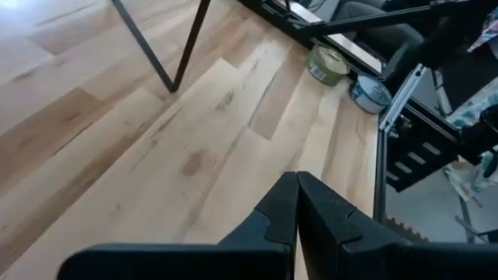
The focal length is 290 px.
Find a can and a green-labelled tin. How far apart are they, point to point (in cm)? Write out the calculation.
Can: pixel (371, 97), depth: about 57.6 cm
Green-labelled tin: pixel (327, 66), depth: about 56.3 cm
Offset across the image: about 10.7 cm
Depth offset = 57.6 - 56.3 = 1.3 cm
Total distance = sqrt(offset across the image^2 + depth offset^2) = sqrt(10.7^2 + 1.3^2) = 10.8 cm
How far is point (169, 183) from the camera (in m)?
0.304
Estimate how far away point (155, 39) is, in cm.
42.3
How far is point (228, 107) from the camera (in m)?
0.413
